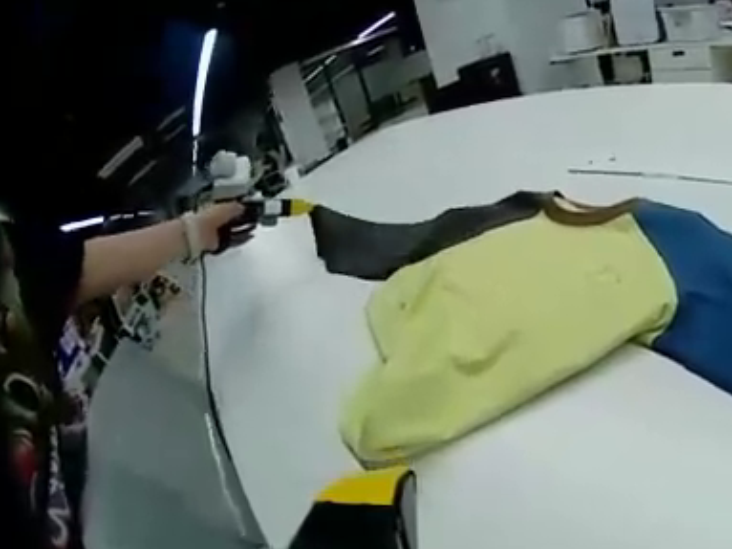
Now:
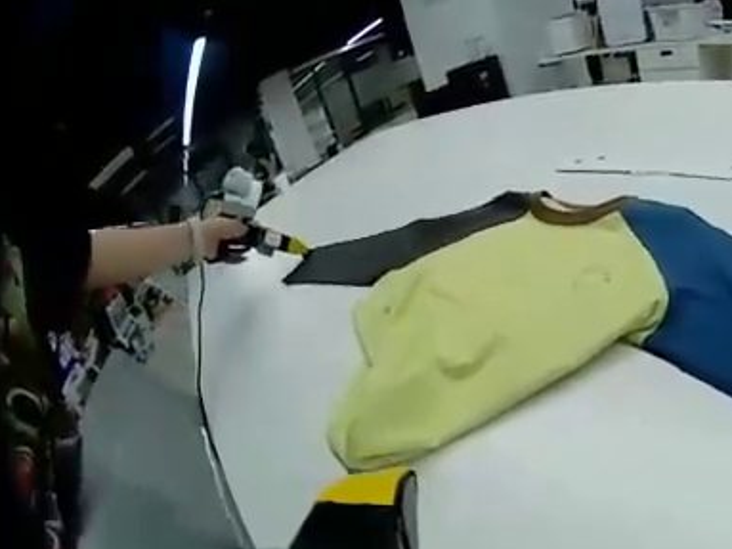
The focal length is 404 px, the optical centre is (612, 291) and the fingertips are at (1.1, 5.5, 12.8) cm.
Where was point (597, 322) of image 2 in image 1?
[608, 322]
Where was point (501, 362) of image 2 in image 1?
[514, 358]
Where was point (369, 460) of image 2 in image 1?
[382, 452]
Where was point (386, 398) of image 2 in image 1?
[399, 393]
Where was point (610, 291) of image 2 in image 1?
[621, 292]
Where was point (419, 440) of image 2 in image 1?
[432, 434]
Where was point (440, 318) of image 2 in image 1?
[454, 315]
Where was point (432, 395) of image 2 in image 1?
[446, 390]
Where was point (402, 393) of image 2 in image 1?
[415, 387]
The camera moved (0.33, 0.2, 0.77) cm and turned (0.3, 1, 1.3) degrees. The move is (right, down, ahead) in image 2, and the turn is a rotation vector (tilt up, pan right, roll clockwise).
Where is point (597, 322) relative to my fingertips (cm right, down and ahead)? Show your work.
In image 1: (608, 322)
Lens distortion: small
With the camera's turn undone = (608, 322) rotated by (-0.3, -1, -1.3) degrees = (602, 324)
Parallax in x = 602 − 597 = 5 px, too small to triangulate
Estimated depth ≈ 27.4 cm
Right of the camera = (x − centre x) × depth / focal length = (597 − 612) × 27.4 / 404 = -1.0 cm
Down from the camera = (y − centre y) × depth / focal length = (322 − 291) × 27.4 / 404 = 2.1 cm
Offset = (right, down, depth) − fingertips = (-1.0, 2.1, 27.4) − (1.1, 5.5, 12.8) = (-2.1, -3.4, 14.6) cm
If I closed now, would that point be between the fingertips? no
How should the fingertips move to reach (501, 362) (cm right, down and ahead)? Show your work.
In image 1: (514, 358)
Lens distortion: small
With the camera's turn undone = (514, 358) rotated by (-0.3, -1, -1.3) degrees = (508, 363)
Parallax in x = 508 − 501 = 7 px, too small to triangulate
Estimated depth ≈ 26.3 cm
Right of the camera ≈ -7.5 cm
Down from the camera ≈ 4.8 cm
Offset = (right, down, depth) − fingertips = (-7.5, 4.8, 26.3) − (1.1, 5.5, 12.8) = (-8.6, -0.7, 13.5) cm
If I closed now, would that point be between the fingertips? no
